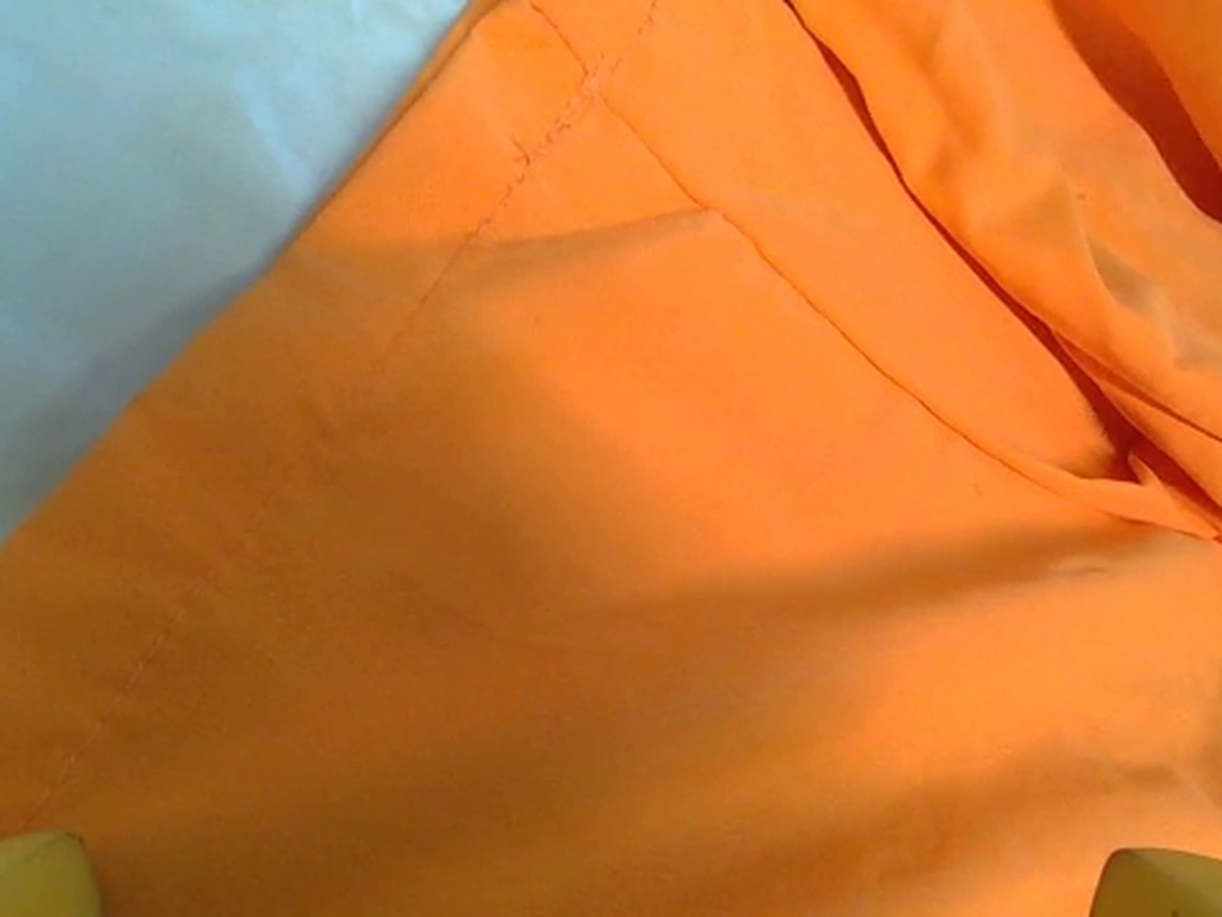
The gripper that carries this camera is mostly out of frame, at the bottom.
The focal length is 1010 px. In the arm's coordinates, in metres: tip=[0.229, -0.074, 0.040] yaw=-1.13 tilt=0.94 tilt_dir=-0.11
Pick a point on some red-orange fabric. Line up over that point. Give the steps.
Red-orange fabric: pixel (785, 495)
Spot straight below the gripper: (443, 882)
Error right in the image: about 0.060 m
Error up in the image: about 0.060 m
Image right, in the arm's axes = (cos(yaw), sin(yaw)) = (cos(-1.13), sin(-1.13)) = (0.427, -0.904)
Image up, in the arm's axes = (-sin(yaw), cos(yaw)) = (0.904, 0.427)
Move = error right * image right + error up * image up = 0.060 * (0.427, -0.904) + 0.060 * (0.904, 0.427) = (0.080, -0.029) m
Goal = tip + move = (0.229, -0.074) + (0.080, -0.029) = (0.309, -0.103) m
Distance to move = sqrt(0.080^2 + (-0.029)^2) = 0.085 m
Lined up before moving (within 0.02 m)? 0.085 >= 0.02, so no
